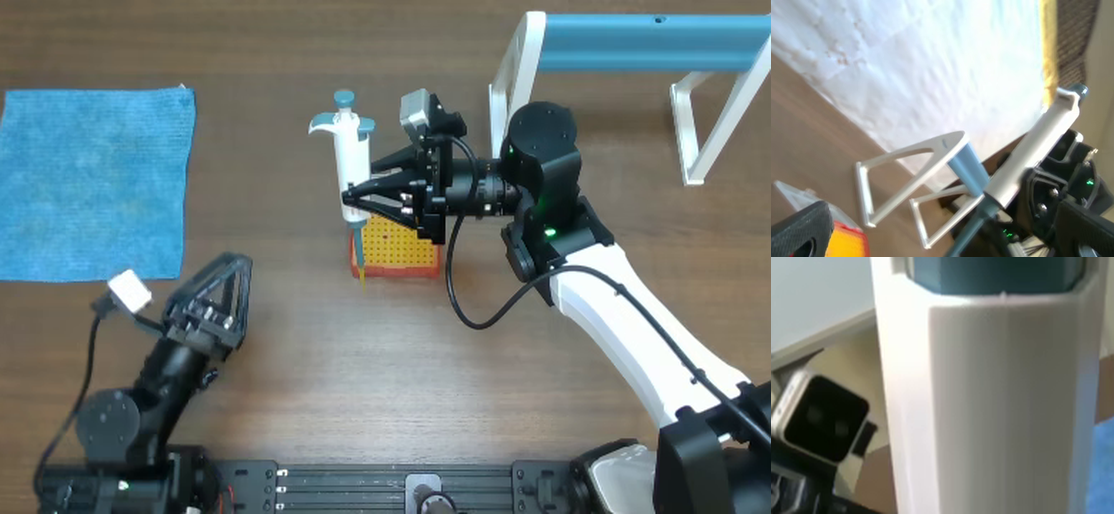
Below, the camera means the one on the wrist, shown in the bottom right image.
> How far does the spot at pixel (821, 287) lie from the point of view of this shot?
1.466 m
> How far is it from the spot at pixel (827, 287) over to the pipette at (992, 450)?
1.465 m
> Need the farther of the spot at pixel (1038, 468) and the spot at pixel (852, 402) from the camera.
the spot at pixel (852, 402)
> Please tell me the depth of the pipette at (992, 450) as seen from the camera.
0.056 m
> how far away is the spot at pixel (827, 287) from the camera in this shot
1.466 m
> Please report the distance between the lens and the spot at pixel (969, 511).
0.059 m
